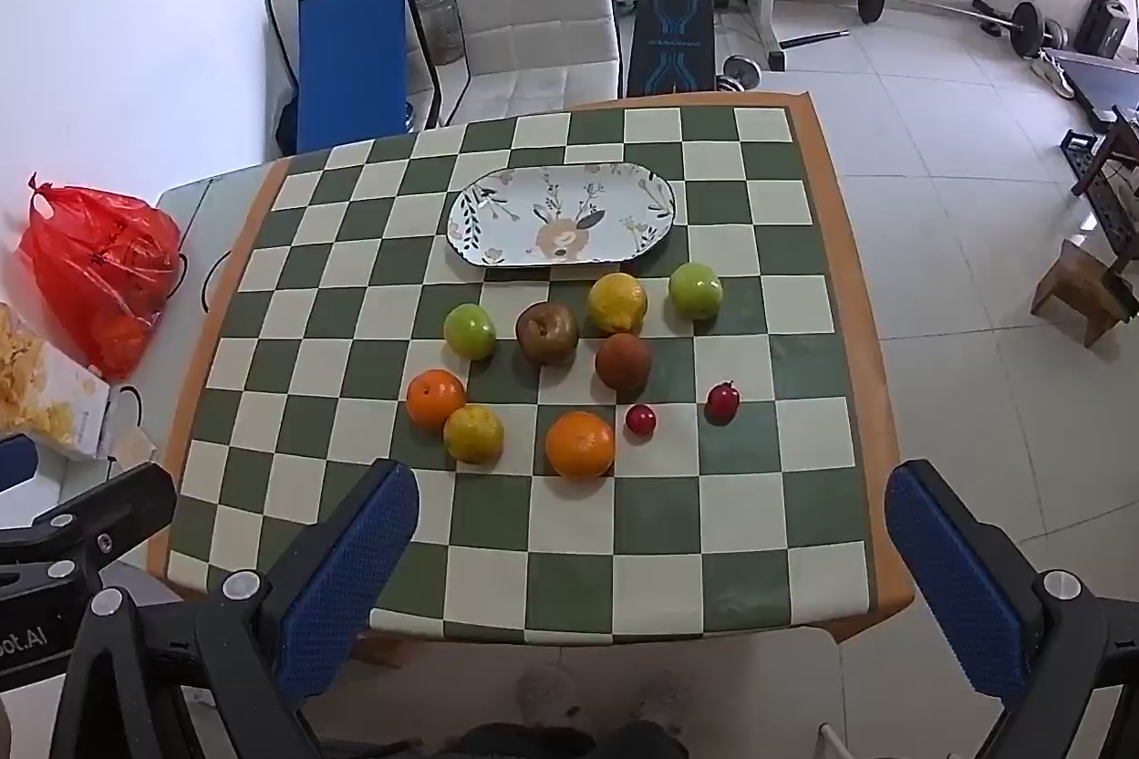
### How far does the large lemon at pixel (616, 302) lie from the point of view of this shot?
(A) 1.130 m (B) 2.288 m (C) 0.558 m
C

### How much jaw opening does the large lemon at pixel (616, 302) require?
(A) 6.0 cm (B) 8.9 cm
A

